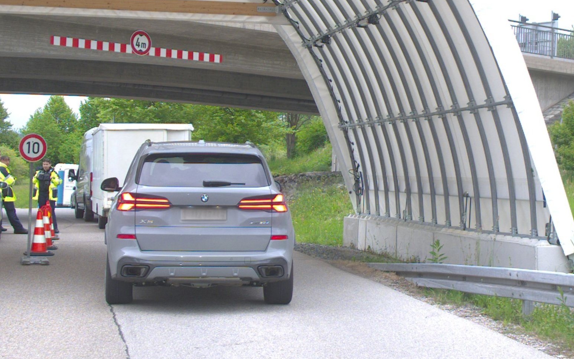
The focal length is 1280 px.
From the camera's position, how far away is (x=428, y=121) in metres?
20.6

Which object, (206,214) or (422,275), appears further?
(422,275)

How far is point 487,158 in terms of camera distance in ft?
60.9

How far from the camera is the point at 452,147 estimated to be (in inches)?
789

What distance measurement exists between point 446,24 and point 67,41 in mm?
20356

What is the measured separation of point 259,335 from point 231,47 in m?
29.3

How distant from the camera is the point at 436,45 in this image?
18.9m

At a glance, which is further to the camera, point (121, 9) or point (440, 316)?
point (121, 9)

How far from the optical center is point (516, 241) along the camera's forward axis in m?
17.0

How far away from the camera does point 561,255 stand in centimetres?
1583

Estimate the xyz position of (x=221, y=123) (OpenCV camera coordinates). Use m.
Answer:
(-3.44, -2.91, 66.64)

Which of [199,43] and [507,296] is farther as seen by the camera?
[199,43]

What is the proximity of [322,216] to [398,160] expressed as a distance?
393 inches

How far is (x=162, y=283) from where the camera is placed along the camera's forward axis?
41.6 ft

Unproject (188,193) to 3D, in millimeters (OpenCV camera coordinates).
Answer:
(-972, 140, 12587)

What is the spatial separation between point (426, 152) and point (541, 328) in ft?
32.0

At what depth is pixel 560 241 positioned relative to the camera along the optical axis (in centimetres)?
1607

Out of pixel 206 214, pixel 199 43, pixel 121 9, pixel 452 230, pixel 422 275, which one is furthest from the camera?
pixel 199 43

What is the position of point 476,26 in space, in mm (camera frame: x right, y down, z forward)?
(2547, -2039, 17098)

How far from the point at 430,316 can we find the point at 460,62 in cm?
611

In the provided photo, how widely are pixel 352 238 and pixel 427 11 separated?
30.9 feet

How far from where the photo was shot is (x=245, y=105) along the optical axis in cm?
5406

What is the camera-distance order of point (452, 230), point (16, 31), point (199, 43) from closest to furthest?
point (452, 230)
point (16, 31)
point (199, 43)
